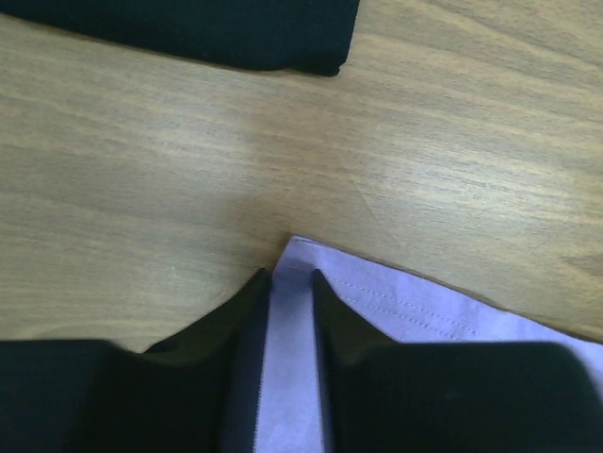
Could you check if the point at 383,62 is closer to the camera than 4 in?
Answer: No
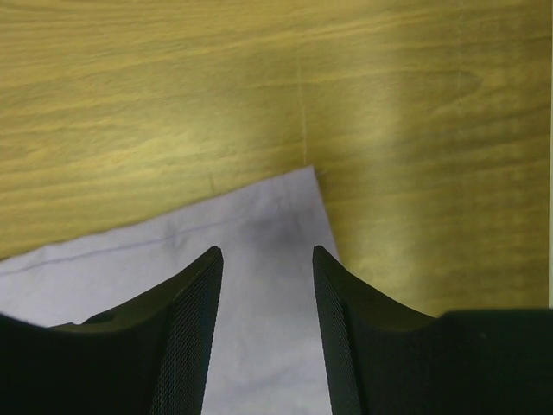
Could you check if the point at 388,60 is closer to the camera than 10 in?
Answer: Yes
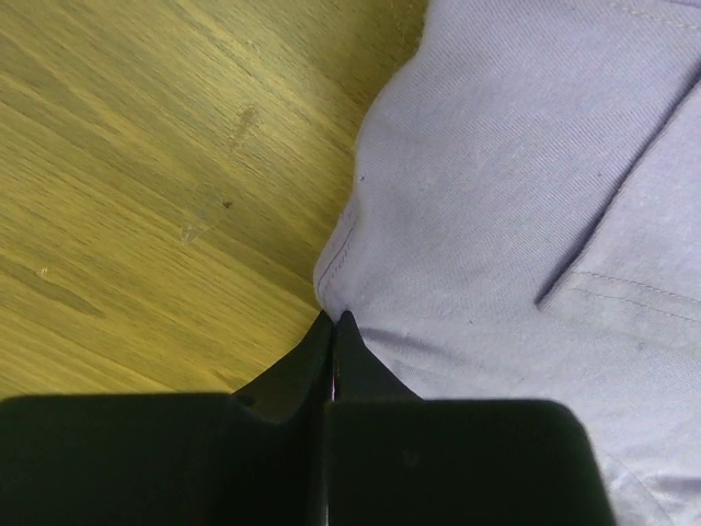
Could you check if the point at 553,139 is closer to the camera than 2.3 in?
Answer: No
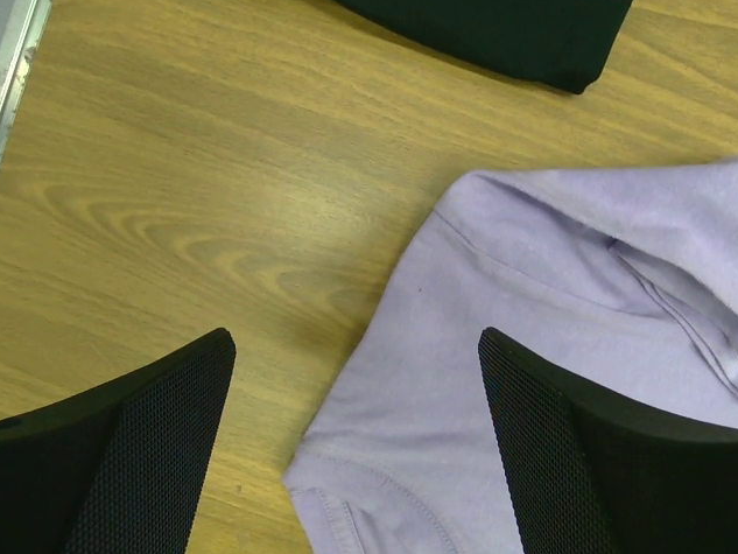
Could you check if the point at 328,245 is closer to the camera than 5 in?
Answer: No
